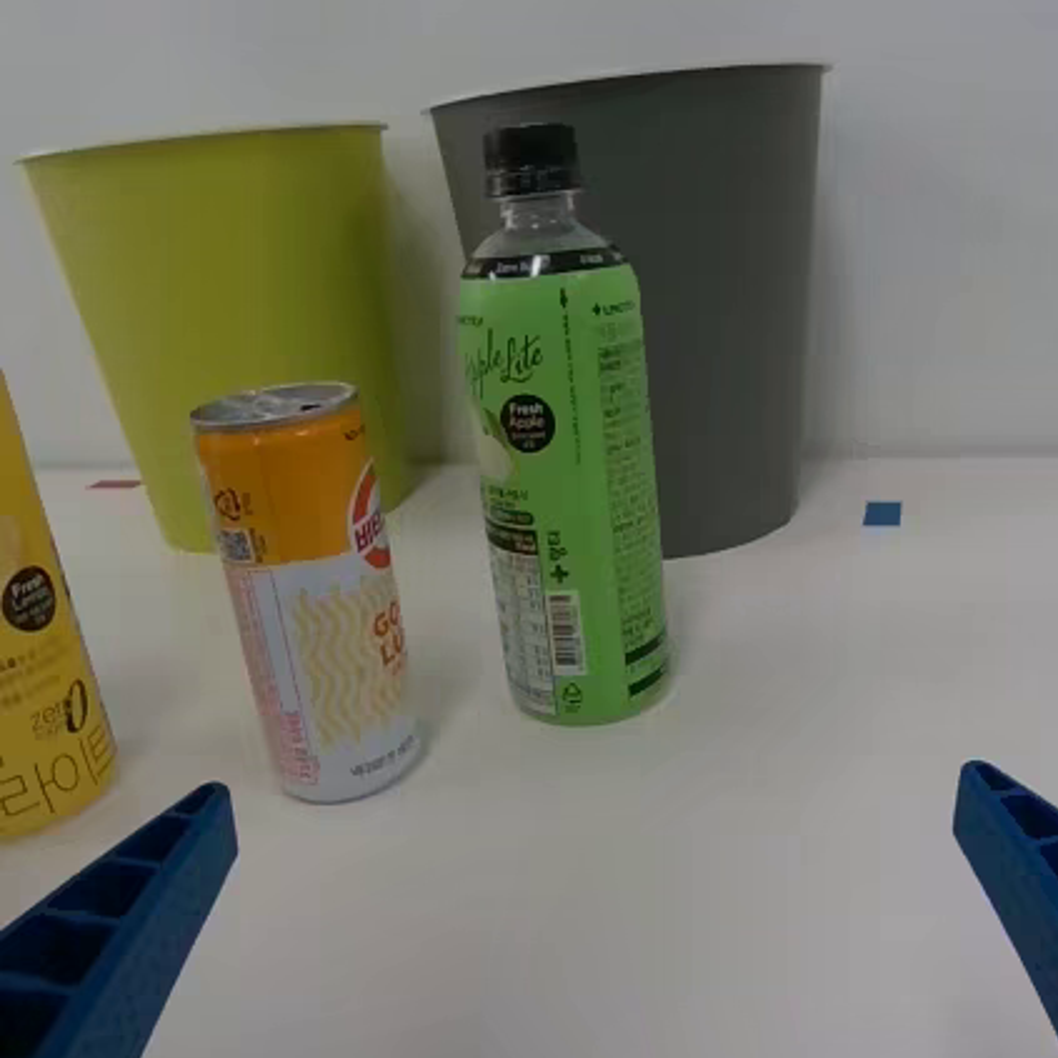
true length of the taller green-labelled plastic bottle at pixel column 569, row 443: 21 cm
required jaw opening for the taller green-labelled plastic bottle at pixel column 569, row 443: 6 cm
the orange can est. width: 5 cm
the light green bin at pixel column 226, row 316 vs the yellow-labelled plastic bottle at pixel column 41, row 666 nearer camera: the yellow-labelled plastic bottle
